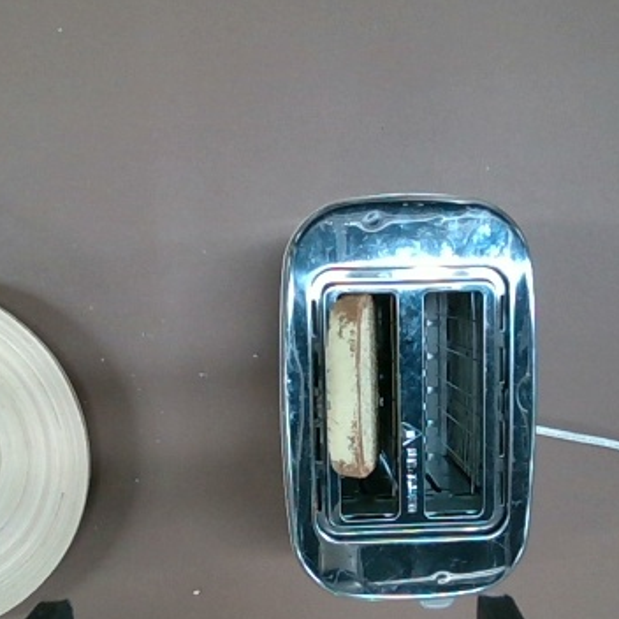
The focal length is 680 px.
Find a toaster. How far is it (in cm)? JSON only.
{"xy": [407, 544], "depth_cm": 41.8}
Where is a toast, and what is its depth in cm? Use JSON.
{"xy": [352, 385], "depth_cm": 41.0}
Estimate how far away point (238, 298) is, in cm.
58.3
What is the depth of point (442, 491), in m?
0.433
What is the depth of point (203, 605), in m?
0.606
